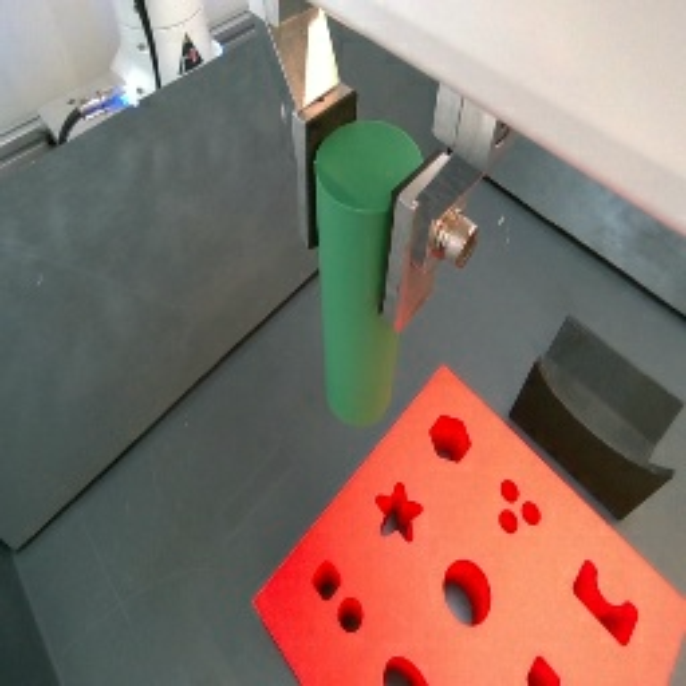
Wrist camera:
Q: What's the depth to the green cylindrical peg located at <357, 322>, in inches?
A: About 6.0 inches.
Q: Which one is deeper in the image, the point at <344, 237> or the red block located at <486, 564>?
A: It's the red block located at <486, 564>.
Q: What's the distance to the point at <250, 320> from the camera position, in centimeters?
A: The camera is 47.1 centimeters from the point at <250, 320>.
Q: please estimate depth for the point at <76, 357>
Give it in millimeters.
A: It's roughly 380 millimeters from the lens.
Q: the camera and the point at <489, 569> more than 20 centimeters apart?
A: yes
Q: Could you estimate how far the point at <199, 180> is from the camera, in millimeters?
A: 435 millimeters, roughly.
